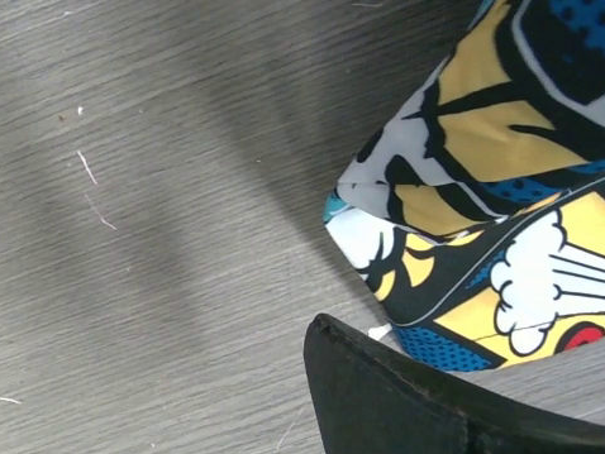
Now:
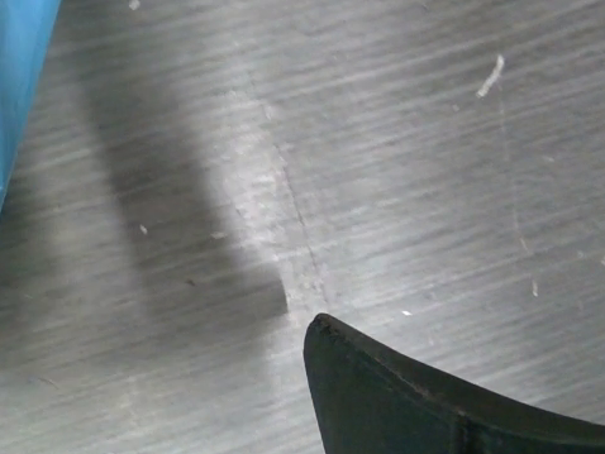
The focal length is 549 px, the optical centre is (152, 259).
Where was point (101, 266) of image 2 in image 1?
out of view
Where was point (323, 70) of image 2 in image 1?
out of view
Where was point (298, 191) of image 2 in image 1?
out of view
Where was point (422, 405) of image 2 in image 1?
on the gripper
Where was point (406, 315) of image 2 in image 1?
[67, 14]
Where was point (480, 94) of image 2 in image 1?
out of view
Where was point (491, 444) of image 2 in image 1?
on the gripper
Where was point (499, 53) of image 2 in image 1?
out of view
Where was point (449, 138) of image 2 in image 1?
out of view
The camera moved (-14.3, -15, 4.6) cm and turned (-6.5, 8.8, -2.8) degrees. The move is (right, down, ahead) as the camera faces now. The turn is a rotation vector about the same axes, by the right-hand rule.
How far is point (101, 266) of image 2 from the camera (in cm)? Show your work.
Same point in image 1: out of view, so can't triangulate
Estimated depth ≈ 15.2 cm
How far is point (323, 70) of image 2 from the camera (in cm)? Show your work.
Same point in image 1: out of view, so can't triangulate
Estimated depth ≈ 14.6 cm
